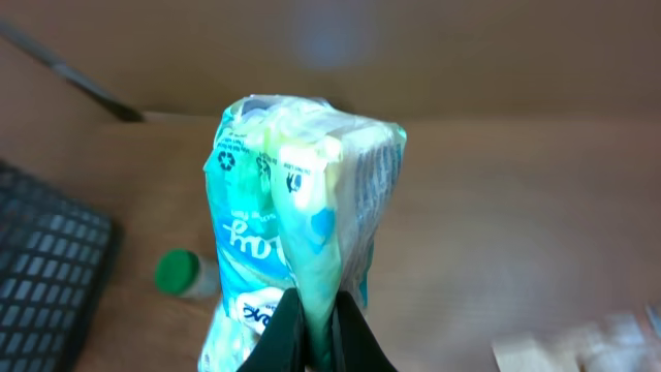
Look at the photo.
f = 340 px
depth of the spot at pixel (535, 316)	40cm
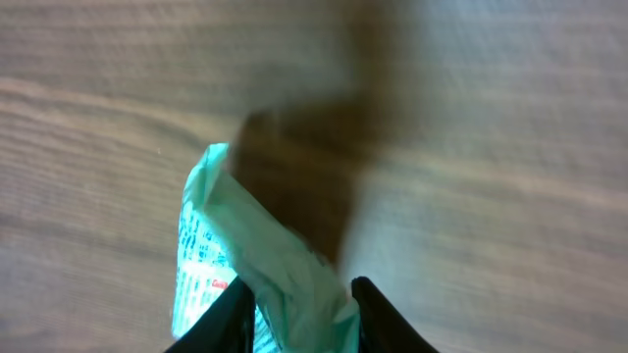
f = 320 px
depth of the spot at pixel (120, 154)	14cm
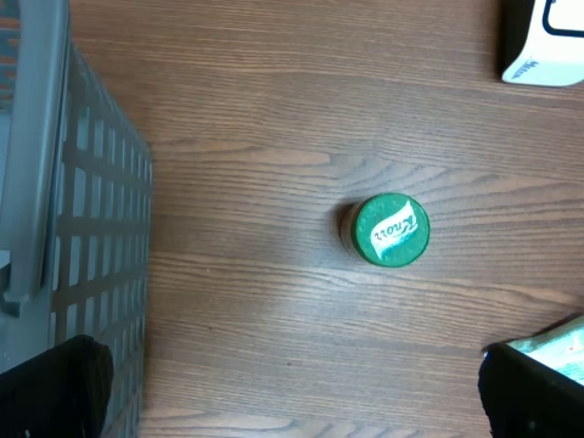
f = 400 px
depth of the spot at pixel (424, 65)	44cm
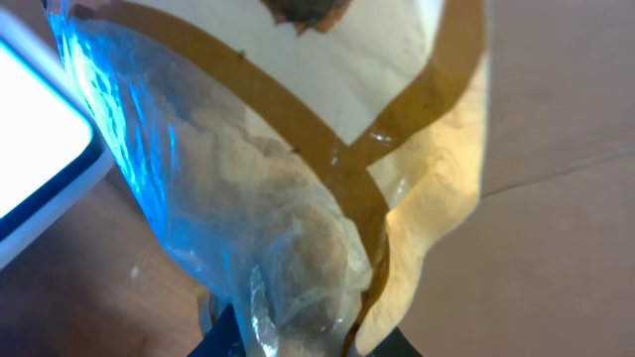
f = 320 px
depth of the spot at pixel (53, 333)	18cm
